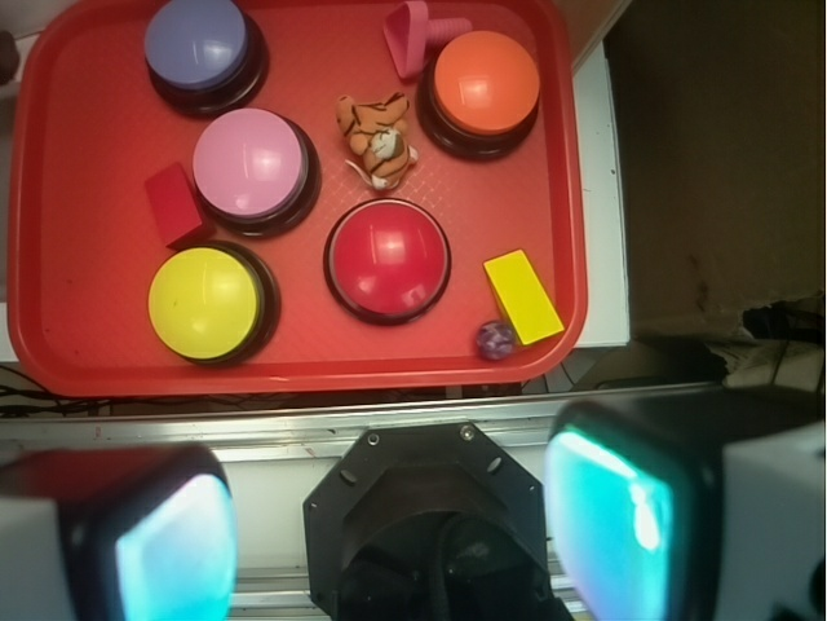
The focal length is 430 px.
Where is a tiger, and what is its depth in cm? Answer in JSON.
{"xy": [376, 135], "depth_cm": 27.5}
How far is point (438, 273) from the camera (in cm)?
28.5
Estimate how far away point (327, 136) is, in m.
0.305
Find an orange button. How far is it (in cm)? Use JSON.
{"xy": [485, 84], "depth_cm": 27.3}
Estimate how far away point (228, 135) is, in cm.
27.2
